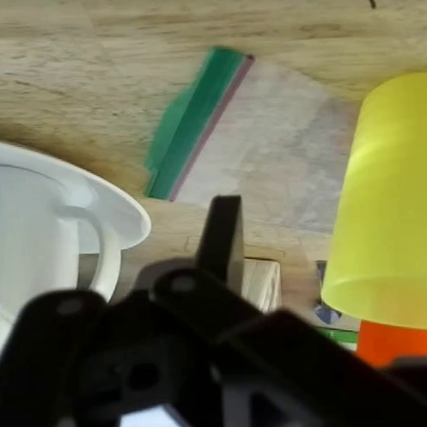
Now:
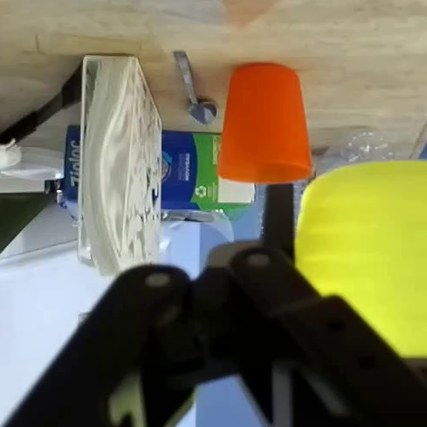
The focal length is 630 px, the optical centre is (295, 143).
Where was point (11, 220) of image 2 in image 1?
hidden
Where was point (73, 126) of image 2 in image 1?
hidden
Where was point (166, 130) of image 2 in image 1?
hidden
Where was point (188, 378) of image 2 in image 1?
on the gripper
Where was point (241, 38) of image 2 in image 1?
hidden
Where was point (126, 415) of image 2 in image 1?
on the gripper
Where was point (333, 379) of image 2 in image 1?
on the gripper
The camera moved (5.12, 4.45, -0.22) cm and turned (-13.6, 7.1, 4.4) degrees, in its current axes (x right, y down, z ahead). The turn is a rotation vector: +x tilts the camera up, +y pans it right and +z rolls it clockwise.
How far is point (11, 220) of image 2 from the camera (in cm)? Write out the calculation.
Match in image 1: hidden, so can't triangulate
Depth ≈ 155.0 cm
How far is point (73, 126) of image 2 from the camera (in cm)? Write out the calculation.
Match in image 1: hidden, so can't triangulate
Depth ≈ 64.5 cm
